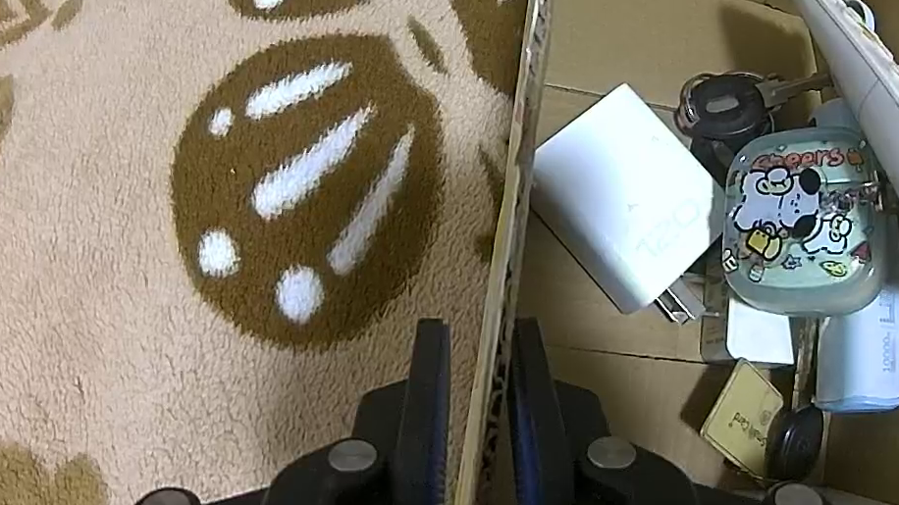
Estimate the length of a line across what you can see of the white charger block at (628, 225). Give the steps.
True size ≈ 5.3 cm
Edges: (581, 266), (700, 164)
Size in pixels = √((700 - 581)² + (266 - 164)²) = 157 px
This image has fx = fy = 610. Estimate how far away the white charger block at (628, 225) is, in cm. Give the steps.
Distance from the camera = focal length · true size / size in pixels = 610 · 5.3 / 157 = 20.6 cm
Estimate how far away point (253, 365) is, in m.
0.192
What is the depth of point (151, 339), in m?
0.194
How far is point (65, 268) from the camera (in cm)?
20.4
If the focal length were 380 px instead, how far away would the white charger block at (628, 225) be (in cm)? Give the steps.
Distance from the camera = focal length · true size / size in pixels = 380 · 5.3 / 157 = 12.8 cm
